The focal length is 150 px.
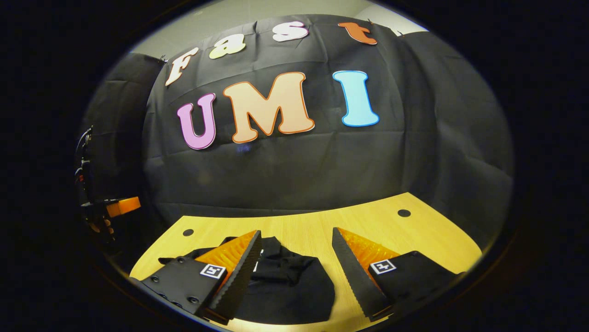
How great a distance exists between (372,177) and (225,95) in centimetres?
77.0

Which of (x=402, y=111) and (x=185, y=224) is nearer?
(x=402, y=111)

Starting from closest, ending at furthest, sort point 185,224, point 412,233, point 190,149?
point 412,233 < point 185,224 < point 190,149

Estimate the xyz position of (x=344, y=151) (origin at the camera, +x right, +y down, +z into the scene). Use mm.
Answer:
(215, -135, 572)

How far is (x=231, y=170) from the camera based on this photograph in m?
0.65

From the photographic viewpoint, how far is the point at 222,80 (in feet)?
1.67

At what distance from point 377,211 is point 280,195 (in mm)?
411

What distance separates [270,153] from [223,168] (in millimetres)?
236

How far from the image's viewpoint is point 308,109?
540mm

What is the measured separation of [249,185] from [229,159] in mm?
158

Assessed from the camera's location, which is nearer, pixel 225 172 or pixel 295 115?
pixel 295 115

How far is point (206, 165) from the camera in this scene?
0.65 m

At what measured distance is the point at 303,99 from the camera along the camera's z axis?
0.53 m

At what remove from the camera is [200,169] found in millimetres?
662

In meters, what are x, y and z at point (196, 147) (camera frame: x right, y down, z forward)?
(-0.470, -0.187, 0.628)

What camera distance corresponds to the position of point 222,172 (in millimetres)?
656

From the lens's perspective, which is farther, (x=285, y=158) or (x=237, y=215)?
(x=237, y=215)

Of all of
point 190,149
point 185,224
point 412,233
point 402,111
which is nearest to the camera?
point 412,233

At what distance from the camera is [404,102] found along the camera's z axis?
44.3 cm

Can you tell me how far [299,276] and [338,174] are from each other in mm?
462

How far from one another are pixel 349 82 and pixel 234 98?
49.5 centimetres

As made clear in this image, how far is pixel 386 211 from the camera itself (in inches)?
18.55

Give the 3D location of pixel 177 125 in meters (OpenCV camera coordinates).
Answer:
(-0.614, -0.340, 0.594)
